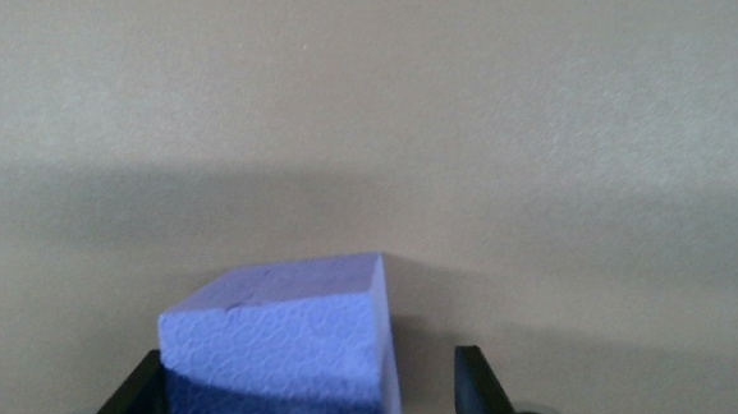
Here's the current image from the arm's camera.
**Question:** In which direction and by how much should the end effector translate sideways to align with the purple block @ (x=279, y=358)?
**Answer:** 0.8cm to the left

